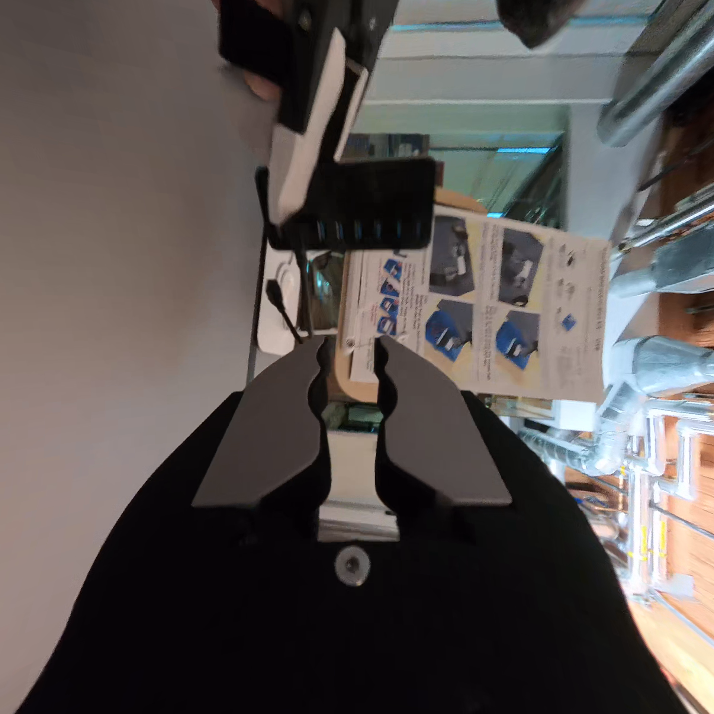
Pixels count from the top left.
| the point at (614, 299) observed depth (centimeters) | 257.3 |
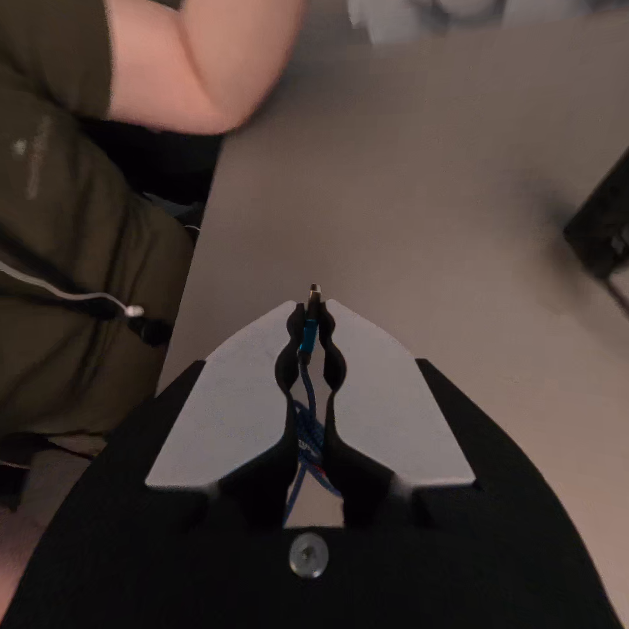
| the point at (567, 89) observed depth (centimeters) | 31.8 |
